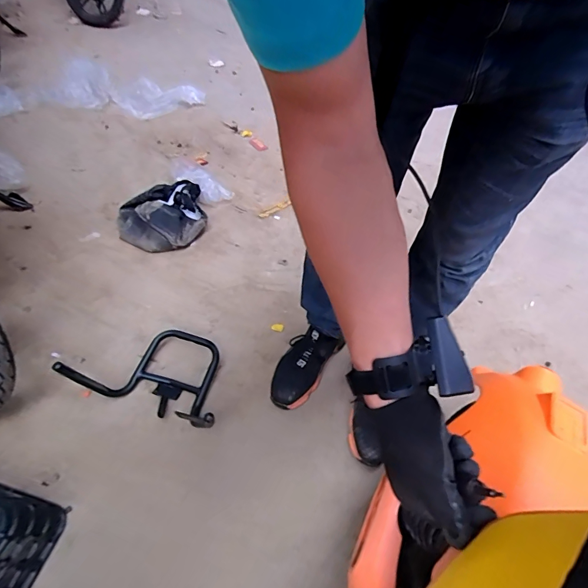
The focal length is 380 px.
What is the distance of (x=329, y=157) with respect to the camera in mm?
287

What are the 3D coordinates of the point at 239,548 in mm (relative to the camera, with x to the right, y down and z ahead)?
(-99, 472, 725)

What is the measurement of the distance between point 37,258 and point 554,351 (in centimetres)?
149.6

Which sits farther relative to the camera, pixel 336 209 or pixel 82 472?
pixel 82 472

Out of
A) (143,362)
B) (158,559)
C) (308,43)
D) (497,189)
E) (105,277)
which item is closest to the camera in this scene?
(308,43)

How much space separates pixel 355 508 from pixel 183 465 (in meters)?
0.363

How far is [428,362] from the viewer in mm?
332

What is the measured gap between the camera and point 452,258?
594 mm

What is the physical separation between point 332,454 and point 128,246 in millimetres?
854

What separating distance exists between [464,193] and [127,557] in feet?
2.760

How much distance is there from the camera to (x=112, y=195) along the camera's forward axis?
1351mm

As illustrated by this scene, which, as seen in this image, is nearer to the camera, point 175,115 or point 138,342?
point 138,342

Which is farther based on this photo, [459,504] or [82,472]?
[82,472]

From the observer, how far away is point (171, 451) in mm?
828

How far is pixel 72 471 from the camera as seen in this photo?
0.804 meters

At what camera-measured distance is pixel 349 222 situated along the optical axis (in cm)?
29.9

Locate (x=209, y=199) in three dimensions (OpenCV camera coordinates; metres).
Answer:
(-0.285, -0.325, 1.317)

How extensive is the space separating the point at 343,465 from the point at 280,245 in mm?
684

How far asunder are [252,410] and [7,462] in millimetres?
490

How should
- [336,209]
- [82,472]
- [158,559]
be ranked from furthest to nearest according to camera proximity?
[82,472] → [158,559] → [336,209]

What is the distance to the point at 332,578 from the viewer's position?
69.5 cm

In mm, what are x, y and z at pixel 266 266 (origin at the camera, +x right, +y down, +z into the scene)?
(-80, -87, 1173)

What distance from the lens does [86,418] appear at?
2.856 ft
